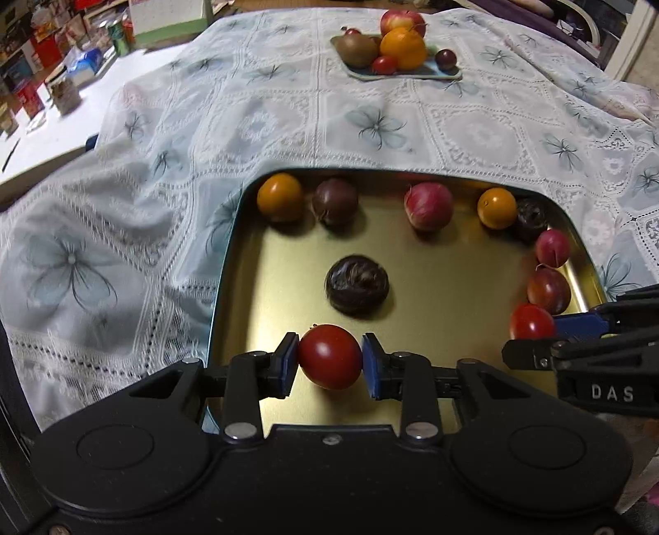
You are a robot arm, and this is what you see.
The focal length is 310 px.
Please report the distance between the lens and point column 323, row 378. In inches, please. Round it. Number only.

5

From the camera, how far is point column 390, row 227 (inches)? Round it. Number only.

10

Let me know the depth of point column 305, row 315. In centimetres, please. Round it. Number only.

22

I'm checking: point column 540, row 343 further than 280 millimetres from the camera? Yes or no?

No.

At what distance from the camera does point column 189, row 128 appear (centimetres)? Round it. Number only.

33

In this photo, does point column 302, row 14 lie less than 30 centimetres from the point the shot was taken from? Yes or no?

No.

